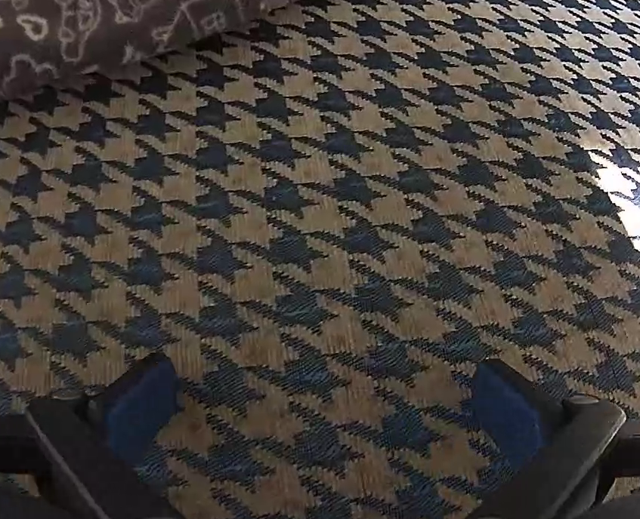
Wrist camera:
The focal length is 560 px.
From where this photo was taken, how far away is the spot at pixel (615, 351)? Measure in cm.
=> approx. 16.9 centimeters
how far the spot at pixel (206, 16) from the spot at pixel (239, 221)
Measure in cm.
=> approx. 8.0 centimeters
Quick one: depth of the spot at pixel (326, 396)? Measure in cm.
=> approx. 15.9 centimeters
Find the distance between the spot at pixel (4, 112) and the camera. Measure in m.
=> approx. 0.211 meters
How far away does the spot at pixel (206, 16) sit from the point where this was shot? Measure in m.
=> approx. 0.196 meters
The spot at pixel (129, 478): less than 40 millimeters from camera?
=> no
